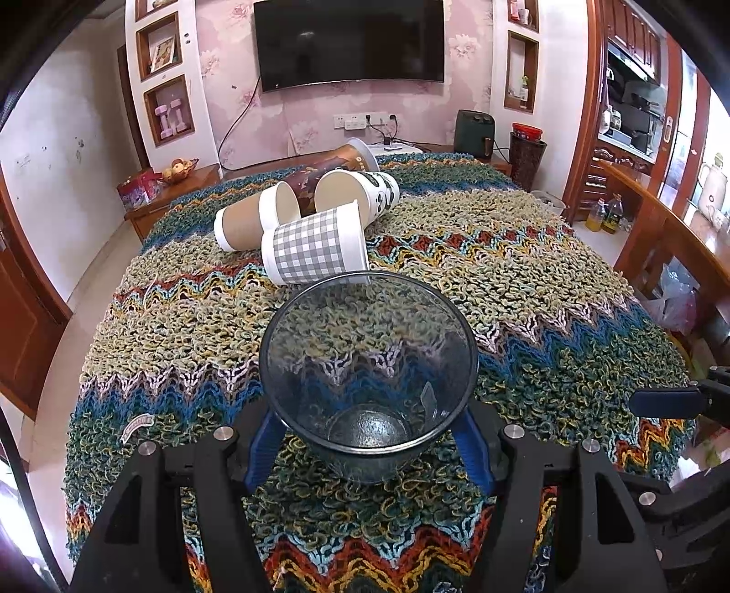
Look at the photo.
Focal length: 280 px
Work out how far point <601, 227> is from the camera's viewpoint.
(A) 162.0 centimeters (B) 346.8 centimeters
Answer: A
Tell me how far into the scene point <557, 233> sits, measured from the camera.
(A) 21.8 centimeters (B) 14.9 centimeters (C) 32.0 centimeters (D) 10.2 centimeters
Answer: C
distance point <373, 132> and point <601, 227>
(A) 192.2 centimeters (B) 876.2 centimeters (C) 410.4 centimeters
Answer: A
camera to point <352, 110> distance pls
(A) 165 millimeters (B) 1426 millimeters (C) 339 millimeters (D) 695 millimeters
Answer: B
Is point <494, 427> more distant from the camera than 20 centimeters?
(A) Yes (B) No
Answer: B
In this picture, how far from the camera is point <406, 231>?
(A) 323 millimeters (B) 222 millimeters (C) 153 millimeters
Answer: A
